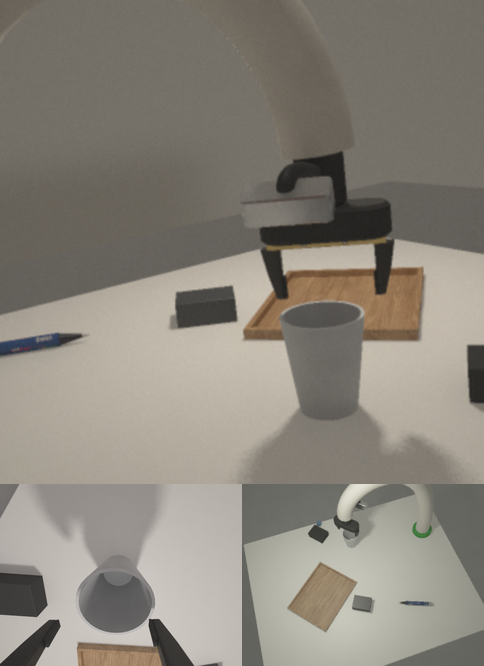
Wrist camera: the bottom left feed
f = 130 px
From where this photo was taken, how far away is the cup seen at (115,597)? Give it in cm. ~18.2 centimetres
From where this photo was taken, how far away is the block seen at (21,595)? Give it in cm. ~18.4 centimetres
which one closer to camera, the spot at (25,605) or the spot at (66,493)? the spot at (66,493)
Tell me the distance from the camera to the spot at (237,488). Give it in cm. ~15.8 centimetres
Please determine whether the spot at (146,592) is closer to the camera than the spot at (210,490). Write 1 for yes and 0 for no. 1
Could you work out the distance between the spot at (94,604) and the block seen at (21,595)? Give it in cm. ~11.5 centimetres
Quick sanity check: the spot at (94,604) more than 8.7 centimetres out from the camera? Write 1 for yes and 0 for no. 1
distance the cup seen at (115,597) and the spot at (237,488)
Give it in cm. ~20.4 centimetres
